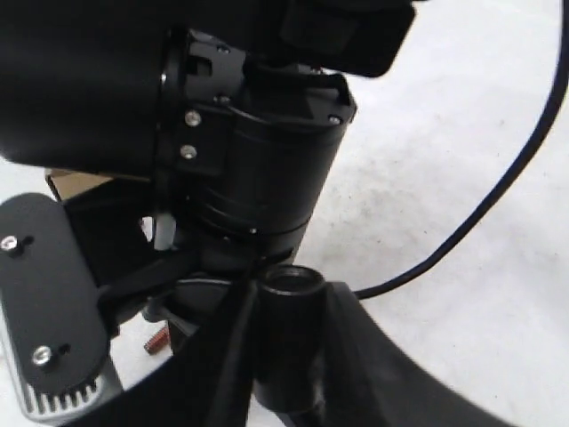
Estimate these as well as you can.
[request] What's nearer the camera in this picture, the upright sleeve at 287,357 or the spot at pixel 390,275? Answer in a sentence.
[reply] The upright sleeve at 287,357 is nearer the lens.
[request] Checking: how far is the spot at pixel 143,412 from my camera right now? Tell me briefly.
[reply] 0.06 meters or so.
[request] distance the upright sleeve at 287,357 and the spot at pixel 143,412
Tell me briefly.
[reply] Close to 0.05 meters.
[request] Tell me which of the spot at pixel 109,57 and the spot at pixel 538,94 is more distant from the lens. Answer in a sentence.
[reply] It's the spot at pixel 538,94.
[request] I'd like the distance from the camera to the spot at pixel 299,367. Tell me briefly.
[reply] Looks like 0.11 meters.
[request] Can you tell how far the spot at pixel 330,317 is from the camera? Tell me briefly.
[reply] About 0.10 meters from the camera.
[request] Depth of the spot at pixel 286,340 from the viewer? Tell me briefly.
[reply] 0.11 meters from the camera.
